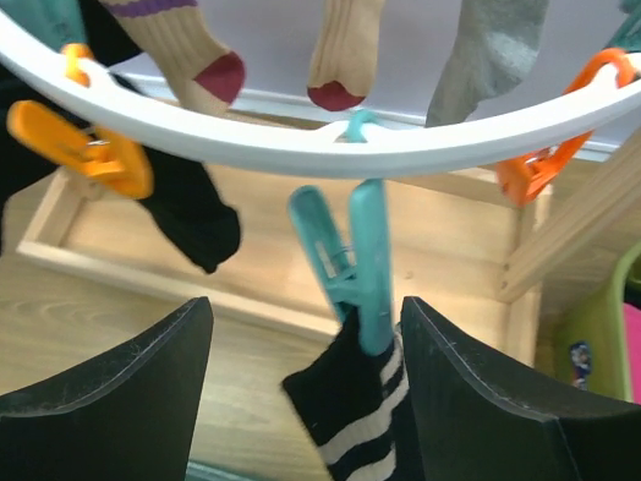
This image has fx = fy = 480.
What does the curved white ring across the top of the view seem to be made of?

Smooth plastic

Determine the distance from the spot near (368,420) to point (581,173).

23.2 in

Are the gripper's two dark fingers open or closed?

The gripper is open, with a wide gap between its fingers.

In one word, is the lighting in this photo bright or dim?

Bright

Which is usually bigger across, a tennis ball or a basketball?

A basketball is bigger across than a tennis ball.

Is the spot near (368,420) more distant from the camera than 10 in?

No

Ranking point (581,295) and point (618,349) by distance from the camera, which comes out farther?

Point (581,295)

